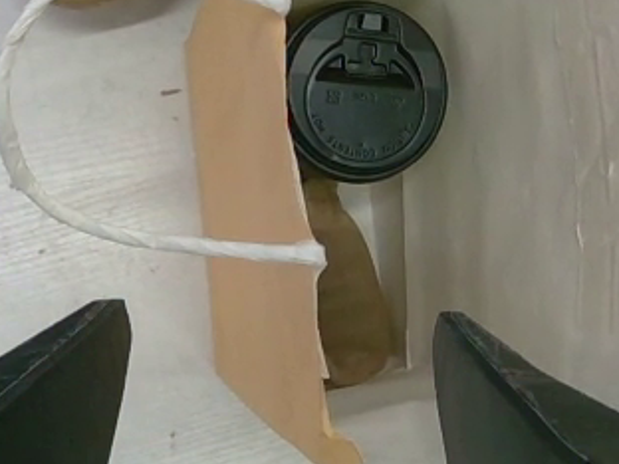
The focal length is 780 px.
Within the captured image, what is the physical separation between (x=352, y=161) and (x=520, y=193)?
0.081 meters

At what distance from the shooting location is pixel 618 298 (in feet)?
0.915

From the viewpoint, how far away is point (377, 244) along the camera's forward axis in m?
0.507

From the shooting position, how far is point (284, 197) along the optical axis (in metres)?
0.233

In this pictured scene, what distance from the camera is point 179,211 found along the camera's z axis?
1.569 feet

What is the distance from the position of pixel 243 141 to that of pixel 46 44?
0.799 ft

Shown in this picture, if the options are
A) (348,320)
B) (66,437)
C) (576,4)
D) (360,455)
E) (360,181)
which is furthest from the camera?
(348,320)

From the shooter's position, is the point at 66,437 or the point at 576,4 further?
the point at 576,4

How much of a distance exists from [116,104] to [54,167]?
5.3cm

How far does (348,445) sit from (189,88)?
0.303 metres

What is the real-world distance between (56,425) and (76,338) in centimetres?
1.6

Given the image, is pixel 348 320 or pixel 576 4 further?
pixel 348 320

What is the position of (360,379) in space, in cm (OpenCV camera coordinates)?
(2.8, 8.2, 43.6)

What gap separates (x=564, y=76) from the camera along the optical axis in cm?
30.4

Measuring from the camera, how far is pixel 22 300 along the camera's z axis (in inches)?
17.82

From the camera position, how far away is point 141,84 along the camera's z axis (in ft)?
1.570

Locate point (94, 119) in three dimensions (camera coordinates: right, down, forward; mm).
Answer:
(-130, -68, 470)

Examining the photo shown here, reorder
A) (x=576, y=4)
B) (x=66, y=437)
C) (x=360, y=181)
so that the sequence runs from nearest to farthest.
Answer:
(x=66, y=437), (x=576, y=4), (x=360, y=181)

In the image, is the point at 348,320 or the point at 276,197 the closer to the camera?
the point at 276,197

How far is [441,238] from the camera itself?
427 mm

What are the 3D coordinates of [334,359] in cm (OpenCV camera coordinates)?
(1.4, 7.2, 44.1)

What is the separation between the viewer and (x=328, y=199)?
45.9 centimetres

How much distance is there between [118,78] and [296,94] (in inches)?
6.15
